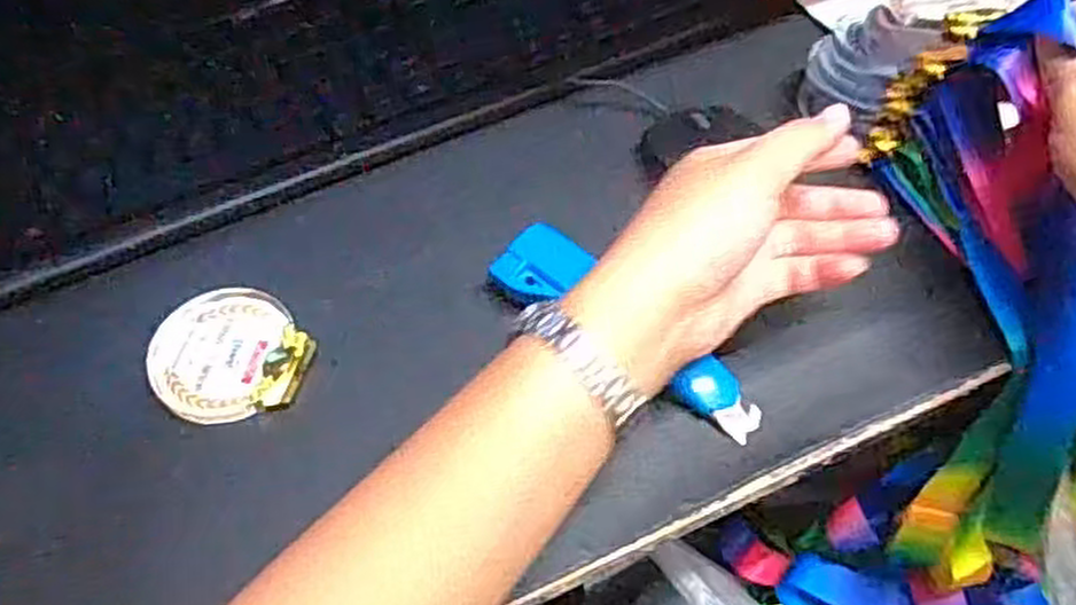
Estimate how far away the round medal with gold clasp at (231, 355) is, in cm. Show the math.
Edge pixels: (145, 355), (314, 355)
Real size ≈ 8.0 cm
Size in the image = 314 − 145 = 169 px
Focal length ≈ 910 px
Distance from the camera = focal length × real size / size in the image = 910 × 8.0 / 169 = 43.1 cm
